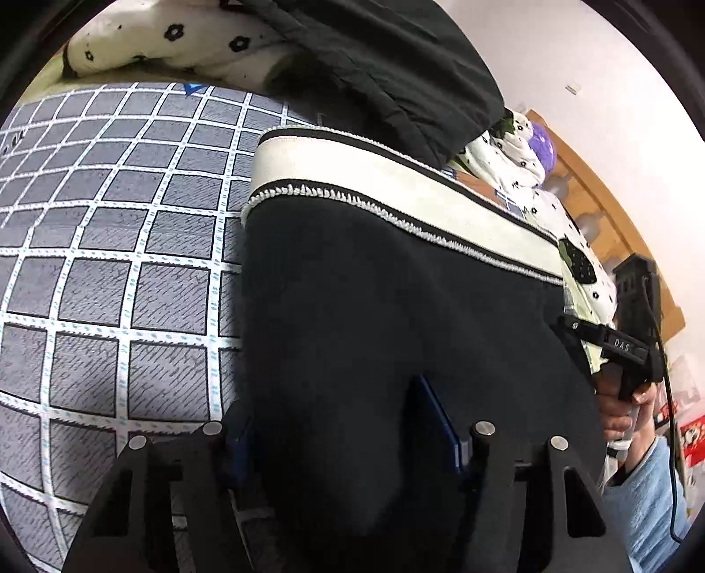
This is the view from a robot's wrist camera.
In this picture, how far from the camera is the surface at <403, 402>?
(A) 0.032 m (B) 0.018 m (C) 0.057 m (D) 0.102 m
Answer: D
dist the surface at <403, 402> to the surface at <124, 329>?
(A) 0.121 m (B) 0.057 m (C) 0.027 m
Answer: A
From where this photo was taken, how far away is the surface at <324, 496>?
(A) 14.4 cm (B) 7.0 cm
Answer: B
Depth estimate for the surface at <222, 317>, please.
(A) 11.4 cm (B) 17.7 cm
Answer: A
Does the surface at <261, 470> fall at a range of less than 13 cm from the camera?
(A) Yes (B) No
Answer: A
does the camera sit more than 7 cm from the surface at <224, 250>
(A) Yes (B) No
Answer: A
